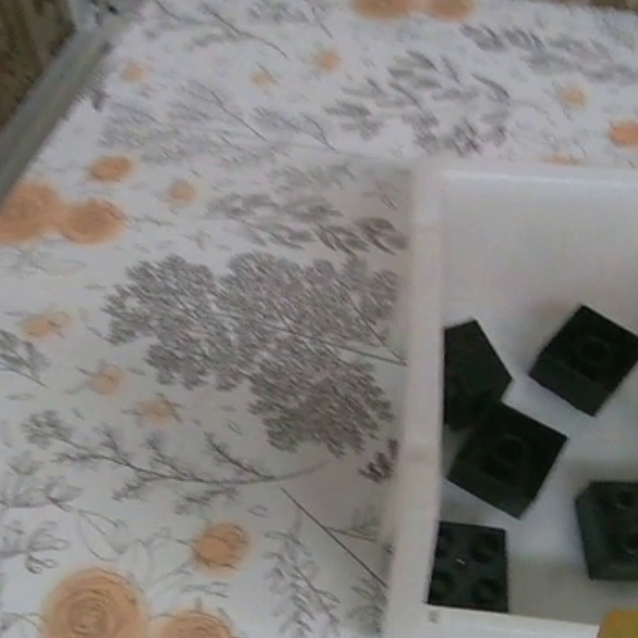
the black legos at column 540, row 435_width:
30 mm
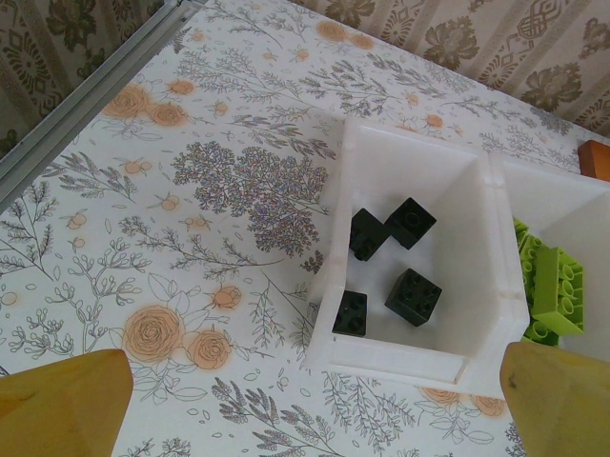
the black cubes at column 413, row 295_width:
35 mm
